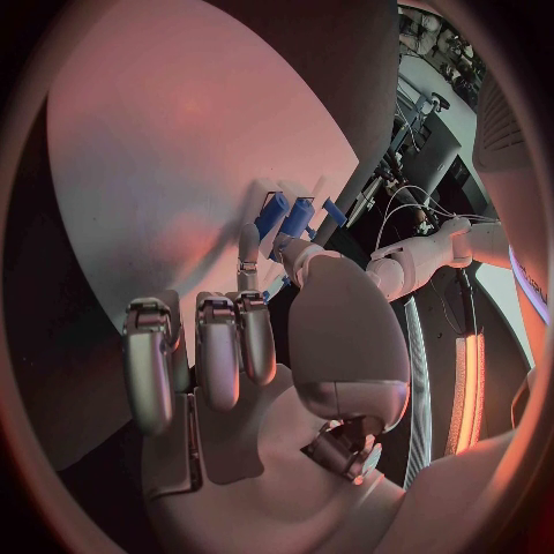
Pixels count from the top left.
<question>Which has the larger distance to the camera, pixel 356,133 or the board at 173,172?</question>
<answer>pixel 356,133</answer>
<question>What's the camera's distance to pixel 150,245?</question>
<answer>7.1 cm</answer>
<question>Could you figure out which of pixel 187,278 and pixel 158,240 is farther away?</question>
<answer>pixel 187,278</answer>
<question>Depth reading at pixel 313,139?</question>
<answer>11.7 cm</answer>
